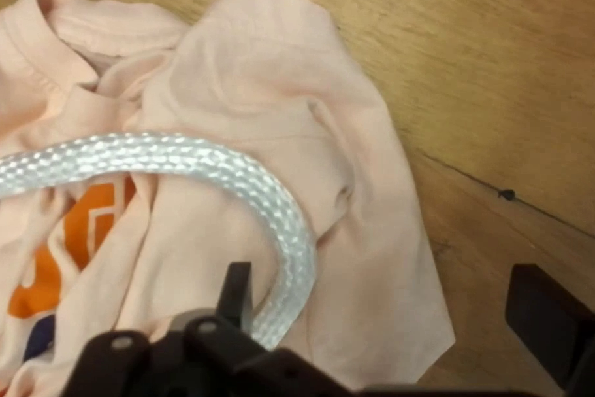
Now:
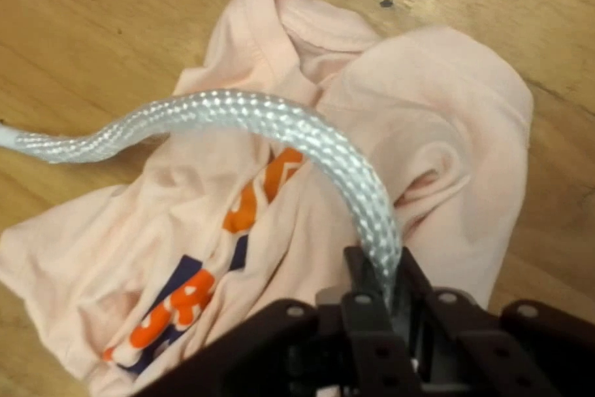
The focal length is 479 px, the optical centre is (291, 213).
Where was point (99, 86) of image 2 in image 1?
out of view
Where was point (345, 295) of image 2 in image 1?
on the gripper
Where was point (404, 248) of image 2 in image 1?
moved
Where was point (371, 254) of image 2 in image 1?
moved
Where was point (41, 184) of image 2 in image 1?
out of view
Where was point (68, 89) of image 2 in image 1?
out of view
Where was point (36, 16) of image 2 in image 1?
out of view
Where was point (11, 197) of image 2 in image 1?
out of view
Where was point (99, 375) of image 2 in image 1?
out of view
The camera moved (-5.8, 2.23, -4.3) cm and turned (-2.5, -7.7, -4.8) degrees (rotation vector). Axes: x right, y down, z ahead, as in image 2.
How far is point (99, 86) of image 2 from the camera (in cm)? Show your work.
In image 1: out of view, so can't triangulate
Depth by eye ≈ 27.6 cm
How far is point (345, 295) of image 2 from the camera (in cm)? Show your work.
In image 1: it moves with the camera, so can't triangulate
Depth by eye ≈ 13.0 cm
